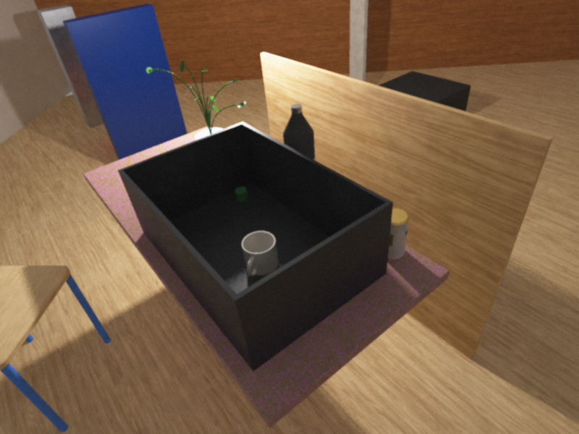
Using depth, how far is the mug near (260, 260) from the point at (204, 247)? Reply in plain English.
The distance from the mug near (260, 260) to the point at (204, 247) is 0.22m.
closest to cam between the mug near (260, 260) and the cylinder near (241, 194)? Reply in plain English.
Of the mug near (260, 260) and the cylinder near (241, 194), the camera is closer to the mug.
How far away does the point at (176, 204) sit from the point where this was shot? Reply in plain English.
Relative to the camera, the point at (176, 204) sits at a depth of 1.20m.
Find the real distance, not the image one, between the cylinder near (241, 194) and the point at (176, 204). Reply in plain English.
The direct distance between the cylinder near (241, 194) and the point at (176, 204) works out to 0.20m.
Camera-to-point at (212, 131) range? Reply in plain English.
The camera depth at the point at (212, 131) is 1.46m.
